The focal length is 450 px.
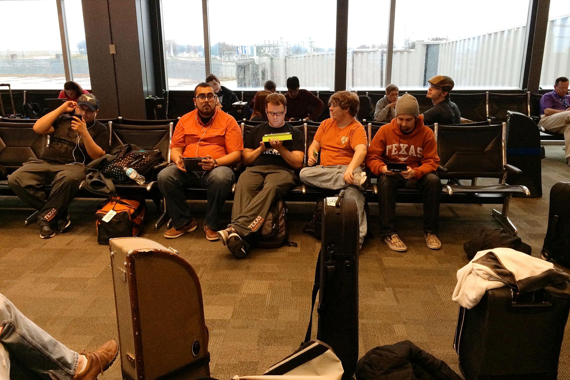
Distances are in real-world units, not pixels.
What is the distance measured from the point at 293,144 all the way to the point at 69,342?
219 cm

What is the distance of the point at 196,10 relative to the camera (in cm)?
788

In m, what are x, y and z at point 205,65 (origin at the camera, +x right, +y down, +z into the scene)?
(-1.44, -2.25, 8.06)

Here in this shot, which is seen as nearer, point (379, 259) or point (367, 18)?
point (379, 259)

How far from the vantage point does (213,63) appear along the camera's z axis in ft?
26.6

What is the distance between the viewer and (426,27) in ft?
25.5

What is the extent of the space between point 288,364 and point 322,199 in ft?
7.03

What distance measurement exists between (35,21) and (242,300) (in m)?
8.12

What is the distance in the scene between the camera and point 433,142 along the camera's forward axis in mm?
3572

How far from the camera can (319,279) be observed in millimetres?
1930

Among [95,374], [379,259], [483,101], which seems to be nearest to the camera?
[95,374]

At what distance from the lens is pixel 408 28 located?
7727 mm

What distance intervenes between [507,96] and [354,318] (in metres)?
6.13

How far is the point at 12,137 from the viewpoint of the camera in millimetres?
4238

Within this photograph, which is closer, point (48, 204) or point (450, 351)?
point (450, 351)

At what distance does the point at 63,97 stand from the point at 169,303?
483cm

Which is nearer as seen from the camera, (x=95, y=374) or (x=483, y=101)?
(x=95, y=374)

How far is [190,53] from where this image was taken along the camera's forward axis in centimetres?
802

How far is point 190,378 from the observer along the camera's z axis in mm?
1719

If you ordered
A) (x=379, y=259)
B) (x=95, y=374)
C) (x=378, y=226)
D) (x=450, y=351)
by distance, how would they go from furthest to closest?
(x=378, y=226), (x=379, y=259), (x=450, y=351), (x=95, y=374)

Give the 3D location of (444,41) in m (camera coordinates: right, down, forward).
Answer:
(2.82, -2.62, 7.88)

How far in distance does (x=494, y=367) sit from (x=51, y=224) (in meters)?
3.47

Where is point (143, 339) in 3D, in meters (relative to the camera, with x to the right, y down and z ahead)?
(-0.49, 0.53, 1.56)
